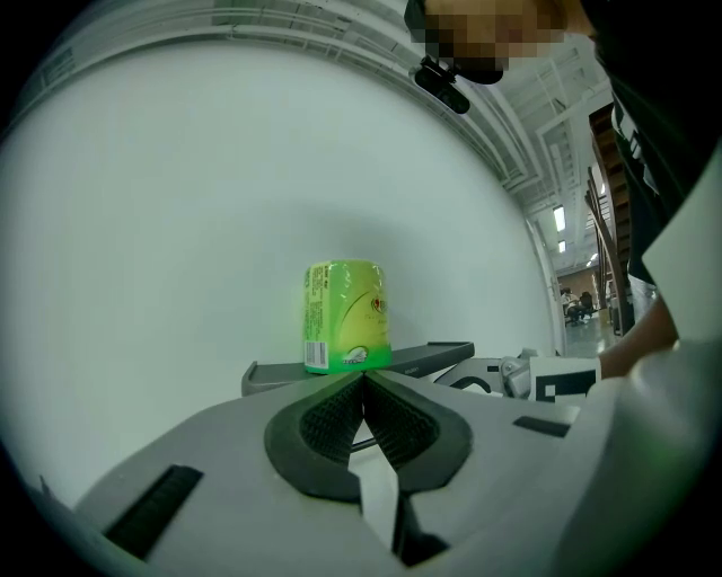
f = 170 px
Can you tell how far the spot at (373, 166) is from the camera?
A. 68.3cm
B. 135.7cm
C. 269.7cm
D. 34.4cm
D
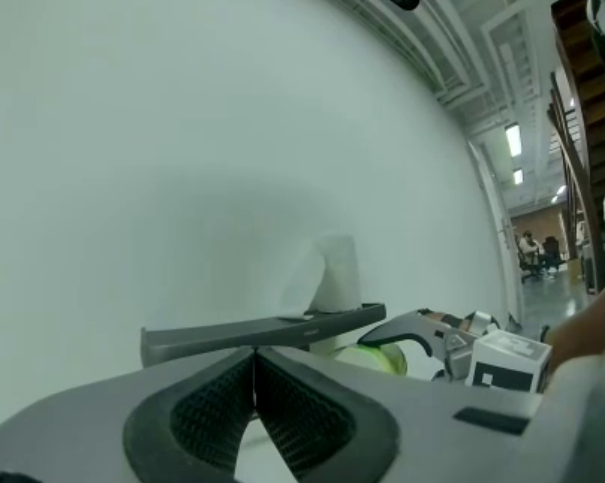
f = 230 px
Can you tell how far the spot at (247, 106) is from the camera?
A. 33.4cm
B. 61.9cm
A
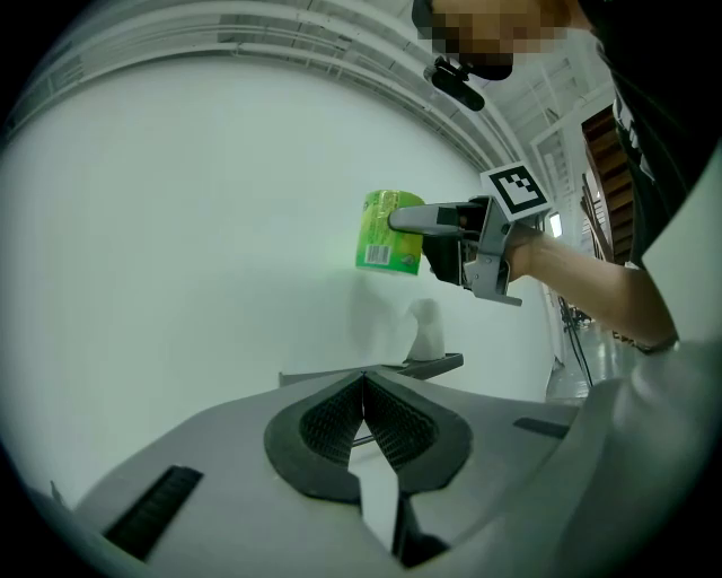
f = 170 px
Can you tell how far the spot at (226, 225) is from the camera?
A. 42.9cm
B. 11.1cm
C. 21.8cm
C
